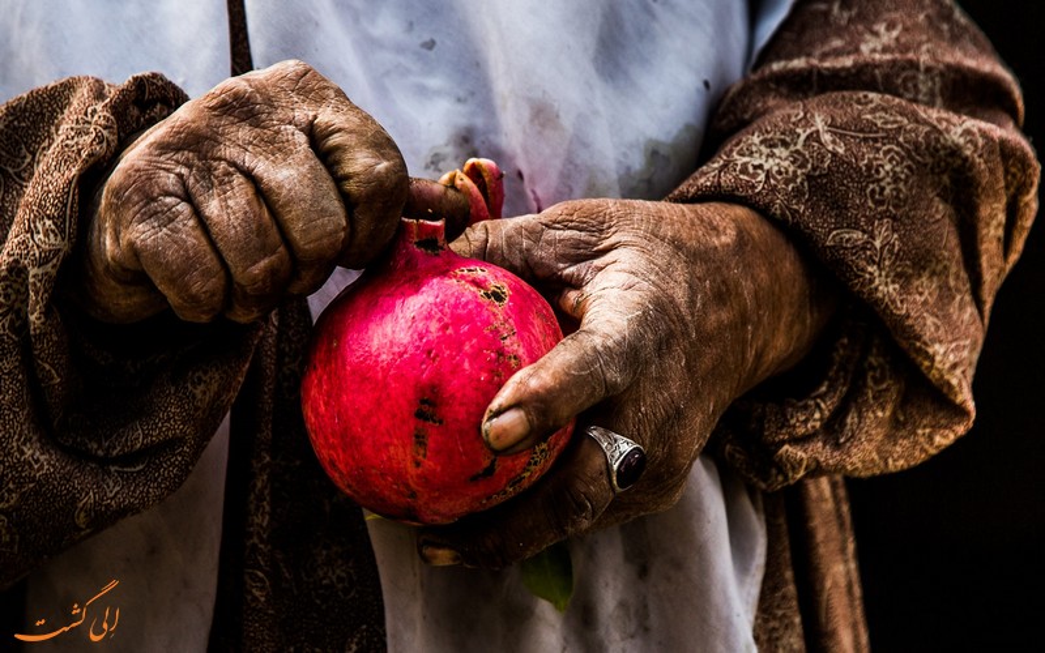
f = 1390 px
### Exceeds 100 millimetres in width: the red pomegranate at (425, 375)? Write 1 for yes and 0 for no.
0

### Find the depth of the silver ring at (619, 457). A rough figure will do.
438 millimetres.

